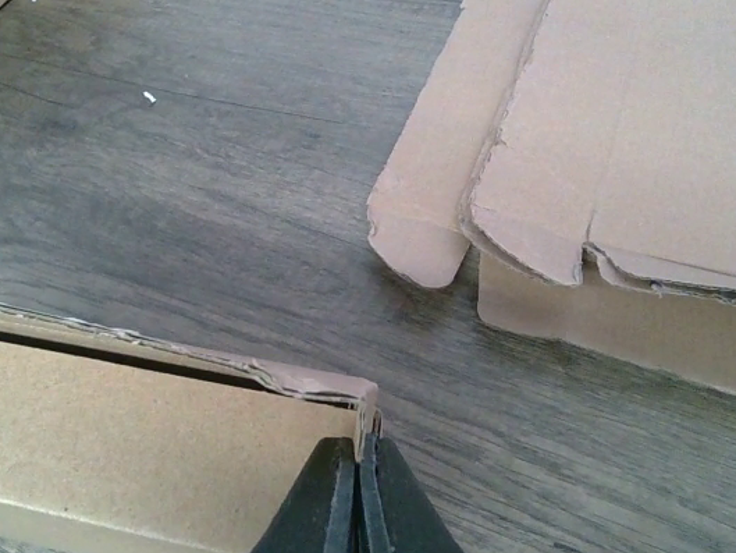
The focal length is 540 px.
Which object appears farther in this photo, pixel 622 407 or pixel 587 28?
pixel 587 28

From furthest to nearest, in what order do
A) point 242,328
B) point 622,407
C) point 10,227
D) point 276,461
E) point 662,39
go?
point 662,39, point 10,227, point 242,328, point 622,407, point 276,461

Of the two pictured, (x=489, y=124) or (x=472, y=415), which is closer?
(x=472, y=415)

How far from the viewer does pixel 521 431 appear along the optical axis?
229 mm

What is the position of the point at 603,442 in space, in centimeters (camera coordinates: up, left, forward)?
(-6.8, -9.6, 22.4)

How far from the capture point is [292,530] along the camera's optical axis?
0.205ft

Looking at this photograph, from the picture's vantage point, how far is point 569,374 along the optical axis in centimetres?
24.0

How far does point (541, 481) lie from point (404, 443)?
5.6cm

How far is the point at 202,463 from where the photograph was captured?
0.324 feet

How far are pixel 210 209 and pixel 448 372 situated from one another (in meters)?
0.159

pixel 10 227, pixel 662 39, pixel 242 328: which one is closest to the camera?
pixel 242 328

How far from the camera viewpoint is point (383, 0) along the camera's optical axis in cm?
39.3

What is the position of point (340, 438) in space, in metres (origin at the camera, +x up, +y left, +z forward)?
(-0.028, 0.005, 0.093)

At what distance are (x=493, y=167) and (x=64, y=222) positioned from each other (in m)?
0.243

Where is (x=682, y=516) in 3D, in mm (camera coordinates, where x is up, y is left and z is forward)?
(-90, -119, 208)

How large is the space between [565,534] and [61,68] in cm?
42.3

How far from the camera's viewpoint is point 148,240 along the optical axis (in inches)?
11.56

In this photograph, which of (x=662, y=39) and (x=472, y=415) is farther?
(x=662, y=39)

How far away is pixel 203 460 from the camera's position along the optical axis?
0.324 feet

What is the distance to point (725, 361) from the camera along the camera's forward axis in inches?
8.78

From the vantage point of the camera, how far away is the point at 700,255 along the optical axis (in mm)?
257

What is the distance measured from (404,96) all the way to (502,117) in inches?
2.56

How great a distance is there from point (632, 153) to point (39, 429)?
293mm
